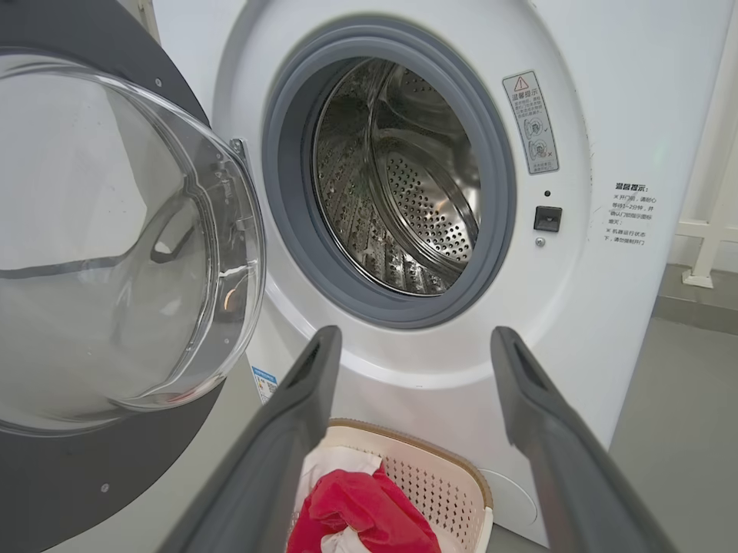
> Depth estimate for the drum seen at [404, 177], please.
Close to 867 mm.
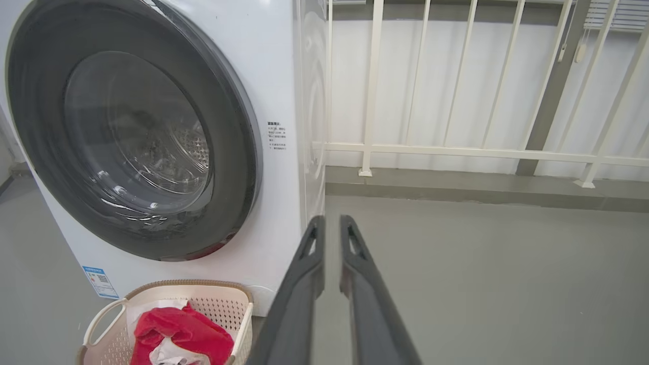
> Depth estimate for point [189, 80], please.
Close to 385 mm.
